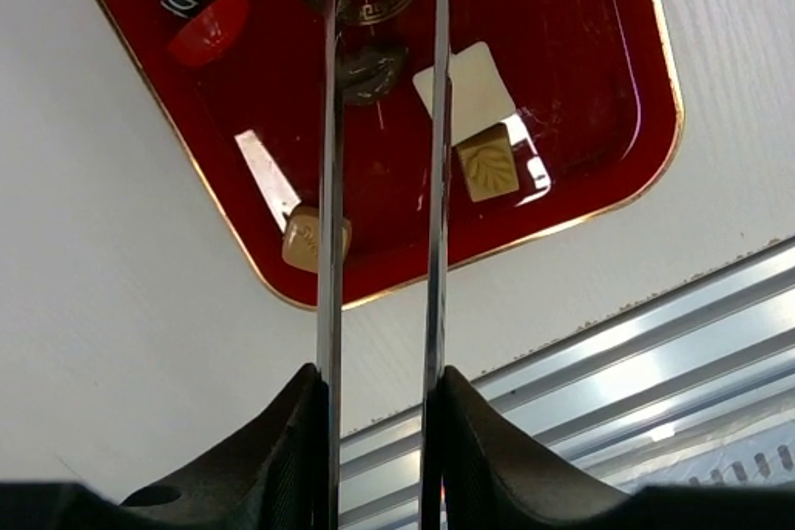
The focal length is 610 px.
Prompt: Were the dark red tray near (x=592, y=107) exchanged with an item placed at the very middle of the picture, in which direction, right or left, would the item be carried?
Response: Right.

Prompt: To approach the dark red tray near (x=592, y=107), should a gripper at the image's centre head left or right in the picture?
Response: Right.

